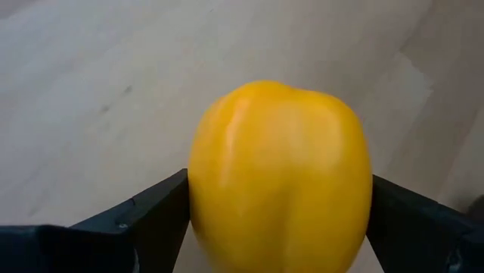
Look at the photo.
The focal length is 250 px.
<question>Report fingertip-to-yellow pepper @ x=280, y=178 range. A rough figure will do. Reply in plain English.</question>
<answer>3 cm away.</answer>
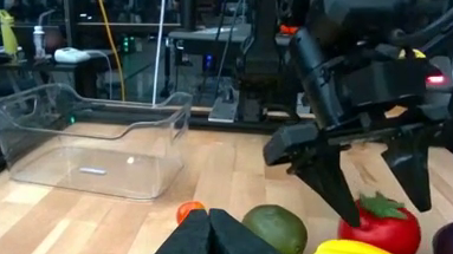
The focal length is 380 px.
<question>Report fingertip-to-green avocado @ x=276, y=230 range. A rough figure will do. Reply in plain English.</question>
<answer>27 cm away.</answer>
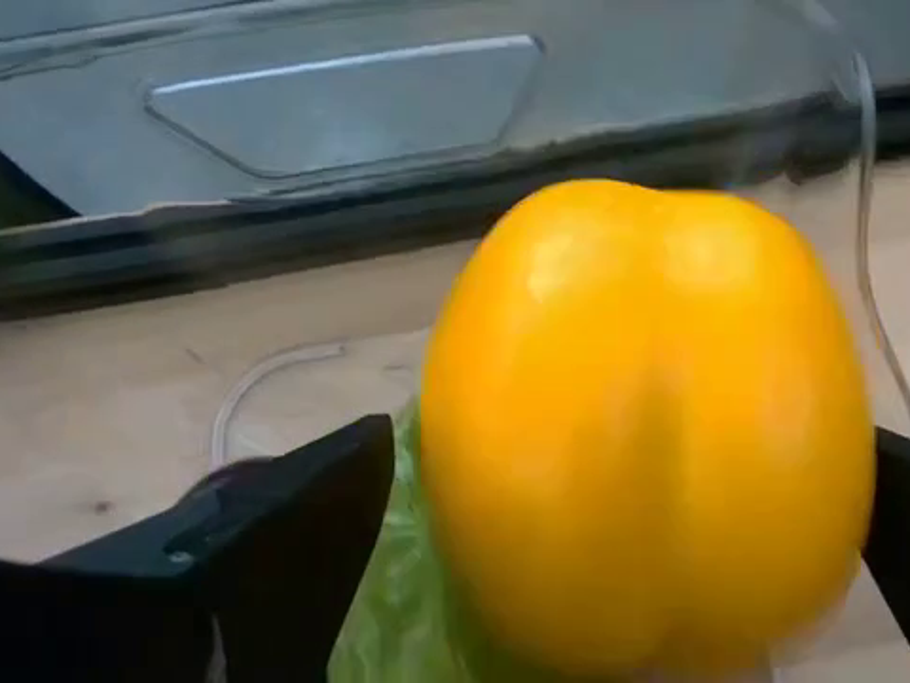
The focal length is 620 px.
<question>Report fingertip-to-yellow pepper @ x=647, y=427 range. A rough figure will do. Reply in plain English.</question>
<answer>3 cm away.</answer>
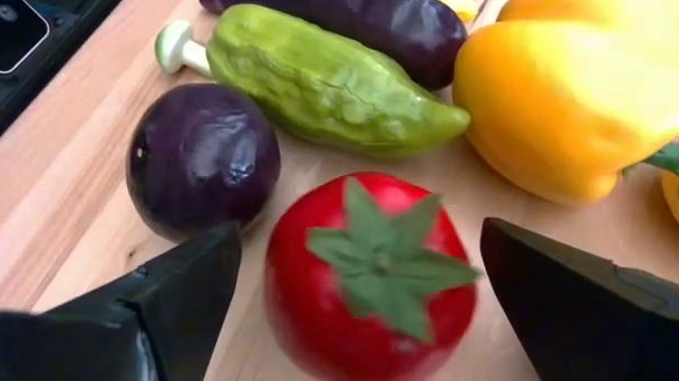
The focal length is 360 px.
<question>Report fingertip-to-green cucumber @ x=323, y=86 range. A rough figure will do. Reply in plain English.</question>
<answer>7 cm away.</answer>
